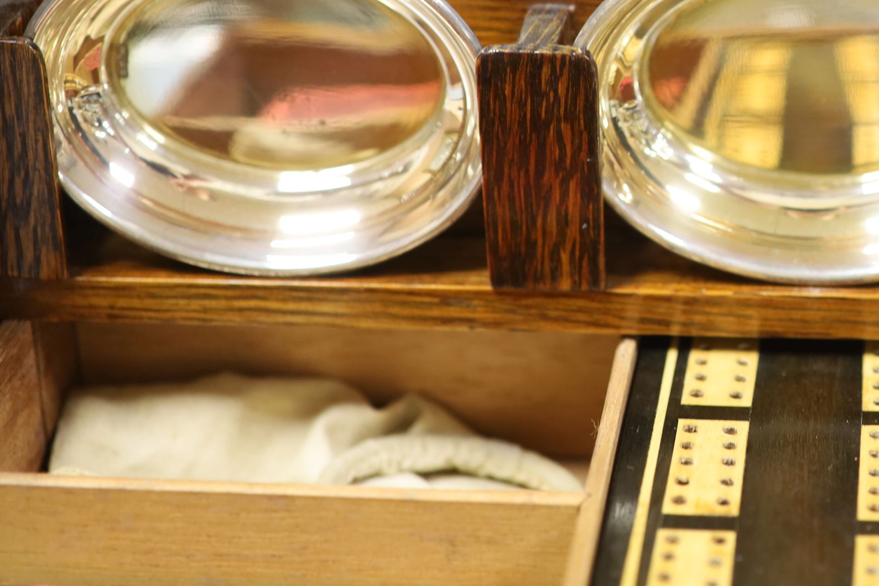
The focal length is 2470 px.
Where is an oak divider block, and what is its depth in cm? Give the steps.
Pixel: (541, 157)
Edge pixels: (534, 5), (547, 290)
Span in the image = sqrt((547 - 534)^2 + (290 - 5)^2) = 285 px
Actual span: about 5.3 cm
Depth = focal length * actual span / span in the image = 2470 * 5.3 / 285 = 45.9 cm
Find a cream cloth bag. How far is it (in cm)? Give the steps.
Pixel: (284, 438)
Edge pixels: (60, 423), (577, 483)
Span in the image = sqrt((577 - 60)^2 + (483 - 423)^2) = 520 px
Actual span: about 10.6 cm
Depth = focal length * actual span / span in the image = 2470 * 10.6 / 520 = 50.4 cm
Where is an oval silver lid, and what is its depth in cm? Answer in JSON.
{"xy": [811, 108], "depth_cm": 48.1}
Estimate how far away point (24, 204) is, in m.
0.469
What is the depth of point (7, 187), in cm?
46.9
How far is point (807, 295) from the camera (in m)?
0.472
